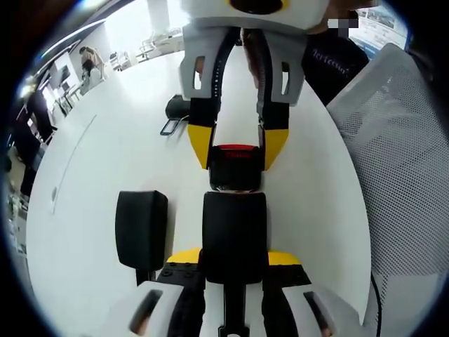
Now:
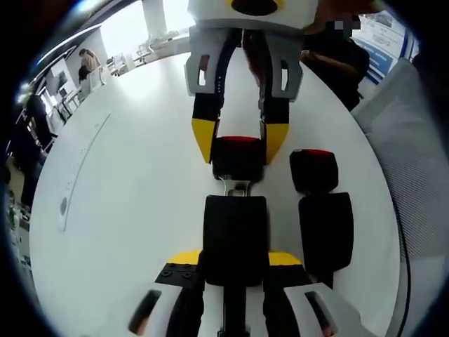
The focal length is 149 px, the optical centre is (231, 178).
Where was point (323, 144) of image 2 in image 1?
hidden
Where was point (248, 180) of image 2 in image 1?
moved
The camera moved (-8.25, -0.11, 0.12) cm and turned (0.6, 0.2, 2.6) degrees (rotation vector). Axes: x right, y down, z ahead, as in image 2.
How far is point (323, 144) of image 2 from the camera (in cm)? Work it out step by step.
In image 1: hidden, so can't triangulate
Depth: about 17.6 cm
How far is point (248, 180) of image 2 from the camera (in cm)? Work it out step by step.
In image 1: it moved, so can't triangulate
Depth: about 14.3 cm
